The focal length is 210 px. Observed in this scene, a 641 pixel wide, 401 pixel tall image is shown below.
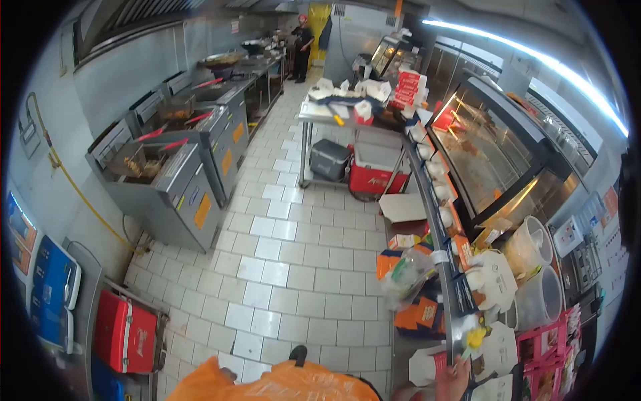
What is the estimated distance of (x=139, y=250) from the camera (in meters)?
1.243

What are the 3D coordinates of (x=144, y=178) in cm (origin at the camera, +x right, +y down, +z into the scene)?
(-105.0, -12.9, 86.5)

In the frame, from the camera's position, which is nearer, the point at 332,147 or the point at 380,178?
the point at 332,147

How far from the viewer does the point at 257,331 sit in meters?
1.099

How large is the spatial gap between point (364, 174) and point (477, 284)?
52.00 inches

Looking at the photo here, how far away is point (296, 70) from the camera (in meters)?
3.380

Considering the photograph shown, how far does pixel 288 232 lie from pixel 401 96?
59.00 inches

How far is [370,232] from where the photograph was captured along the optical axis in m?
1.788

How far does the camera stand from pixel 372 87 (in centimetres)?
144.0

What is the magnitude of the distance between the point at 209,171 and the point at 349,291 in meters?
1.368

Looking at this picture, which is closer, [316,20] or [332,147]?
[332,147]

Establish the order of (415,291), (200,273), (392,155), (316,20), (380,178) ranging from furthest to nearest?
(316,20) → (380,178) → (392,155) → (200,273) → (415,291)

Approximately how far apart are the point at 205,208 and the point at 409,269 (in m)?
1.362

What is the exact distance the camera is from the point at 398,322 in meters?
0.982

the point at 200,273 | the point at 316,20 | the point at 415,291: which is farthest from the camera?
the point at 316,20

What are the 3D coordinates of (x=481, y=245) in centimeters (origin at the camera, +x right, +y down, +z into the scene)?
(80.9, 22.8, 79.2)

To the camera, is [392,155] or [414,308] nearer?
[414,308]

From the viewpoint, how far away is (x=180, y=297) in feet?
3.312

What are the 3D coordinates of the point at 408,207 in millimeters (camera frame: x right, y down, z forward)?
(796, 65, 1777)

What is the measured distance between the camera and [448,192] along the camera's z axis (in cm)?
99.5

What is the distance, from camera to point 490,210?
713 mm

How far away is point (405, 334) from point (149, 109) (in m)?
2.281

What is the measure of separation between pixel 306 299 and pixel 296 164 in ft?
4.528
